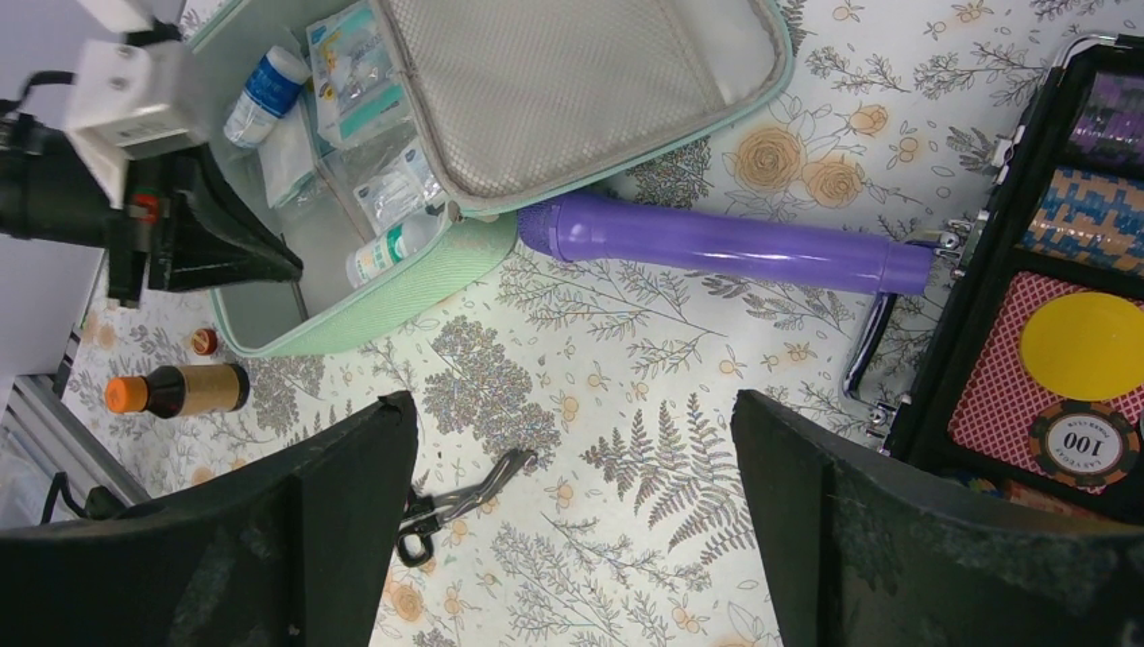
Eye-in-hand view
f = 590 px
Would you mind estimating how wide the purple tube located at (578, 228) is (metres)?
Answer: Approx. 0.031 metres
What's the real length of the purple tube located at (578, 228), longest dimension (metres)?
Answer: Approx. 0.228 metres
What's the camera's distance to the orange cap located at (124, 396) (metres)?
Answer: Approx. 0.446 metres
Estimate how far the orange cap located at (124, 396) lies from the purple tube located at (578, 228) in the physical scene. Report lengths in metres.
Answer: Approx. 0.380 metres
